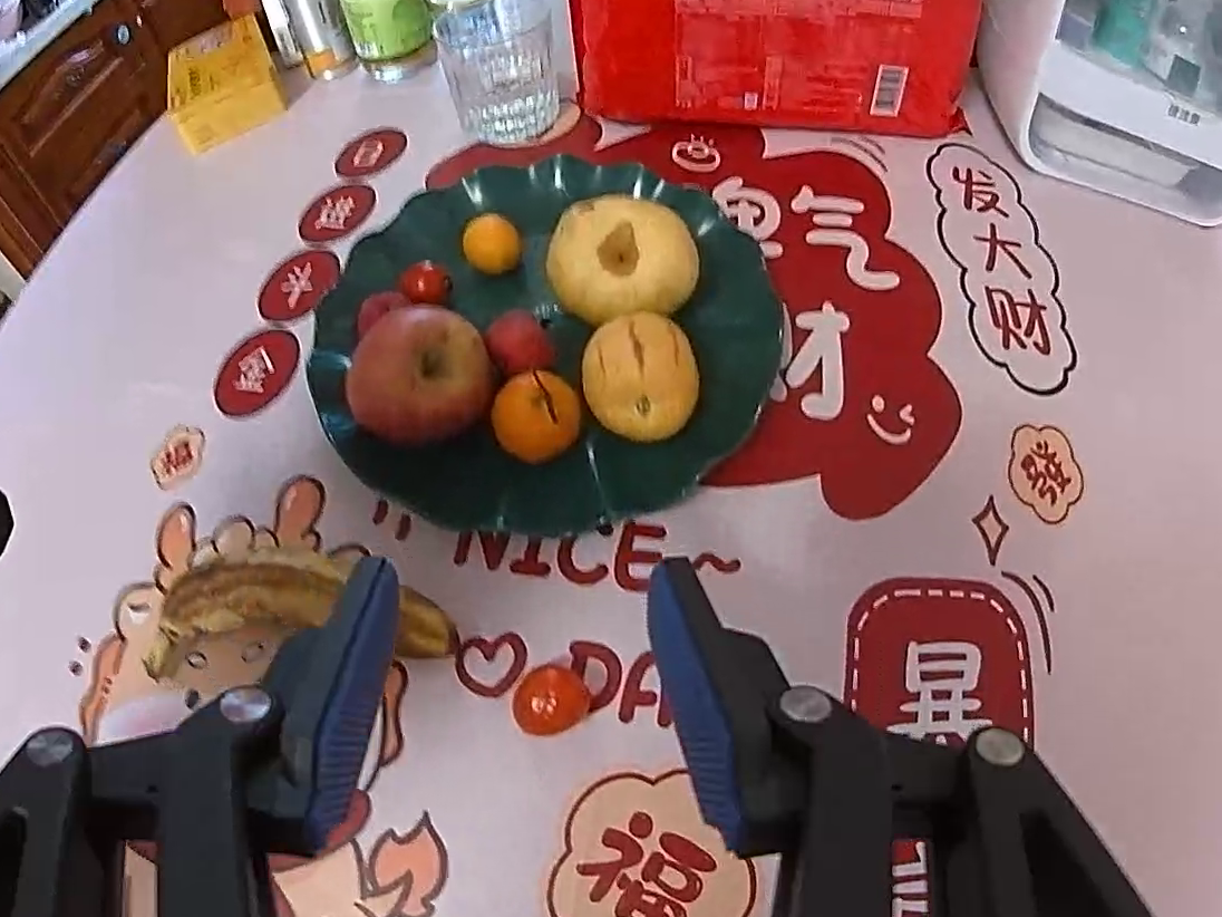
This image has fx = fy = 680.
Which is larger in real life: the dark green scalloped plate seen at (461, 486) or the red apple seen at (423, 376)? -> dark green scalloped plate
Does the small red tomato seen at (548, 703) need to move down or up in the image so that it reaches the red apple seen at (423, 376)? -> up
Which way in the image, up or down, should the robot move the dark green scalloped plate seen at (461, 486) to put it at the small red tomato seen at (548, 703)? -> down
